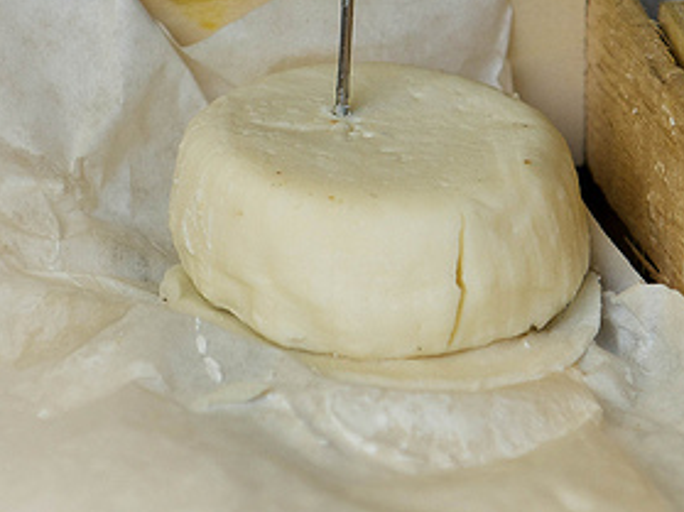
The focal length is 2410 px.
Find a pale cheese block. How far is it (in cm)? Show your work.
Location: (381, 211)
Endpoints: (175, 192), (587, 231)
Span in the image = √((587 − 175)² + (231 − 192)²) = 414 px
True span ≈ 8.5 cm
Depth = focal length × true span ÷ span in the image = 2410 × 8.5 ÷ 414 = 49.5 cm
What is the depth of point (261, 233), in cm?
49.0
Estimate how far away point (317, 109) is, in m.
0.526
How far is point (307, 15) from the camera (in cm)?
56.8
